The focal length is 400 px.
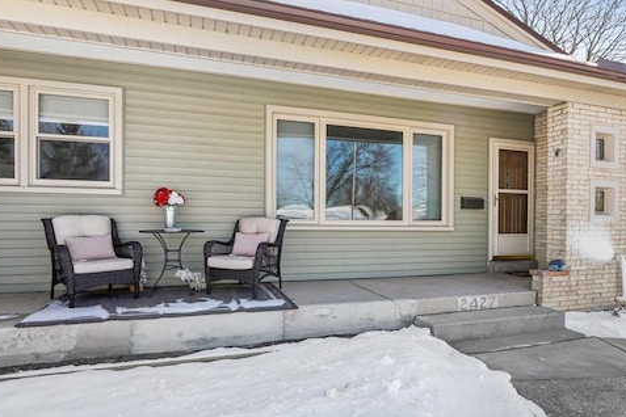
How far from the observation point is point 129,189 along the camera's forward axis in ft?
16.4

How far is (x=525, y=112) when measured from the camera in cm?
619

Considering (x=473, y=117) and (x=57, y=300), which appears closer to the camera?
(x=57, y=300)

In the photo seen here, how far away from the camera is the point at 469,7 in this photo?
22.5 feet

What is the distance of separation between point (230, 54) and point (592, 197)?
4635 mm

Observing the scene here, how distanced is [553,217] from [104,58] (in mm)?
5762

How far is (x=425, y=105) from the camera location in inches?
238

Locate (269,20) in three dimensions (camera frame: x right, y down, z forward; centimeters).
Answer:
(-37, -166, 362)

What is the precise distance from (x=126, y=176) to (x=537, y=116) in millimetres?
6036

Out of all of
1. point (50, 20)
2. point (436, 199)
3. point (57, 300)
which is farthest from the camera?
point (436, 199)

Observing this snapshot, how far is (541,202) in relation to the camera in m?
5.90

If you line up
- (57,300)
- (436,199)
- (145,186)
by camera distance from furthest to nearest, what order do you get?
1. (436,199)
2. (145,186)
3. (57,300)

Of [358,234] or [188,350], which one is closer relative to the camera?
[188,350]

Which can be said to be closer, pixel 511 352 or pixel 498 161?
pixel 511 352

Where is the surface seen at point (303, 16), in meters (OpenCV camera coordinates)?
(-0.07, -1.71, 3.63)

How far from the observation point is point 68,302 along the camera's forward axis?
4097mm

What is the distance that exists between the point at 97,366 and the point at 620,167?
20.5 ft

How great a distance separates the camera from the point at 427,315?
4.29 meters

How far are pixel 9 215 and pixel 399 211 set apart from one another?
4.83m

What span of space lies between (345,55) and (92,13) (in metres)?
2.26

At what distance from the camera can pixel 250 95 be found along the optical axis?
5.36 metres

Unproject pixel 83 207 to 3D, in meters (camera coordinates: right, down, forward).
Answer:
(-2.66, 0.00, 4.87)

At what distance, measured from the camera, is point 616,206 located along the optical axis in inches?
197
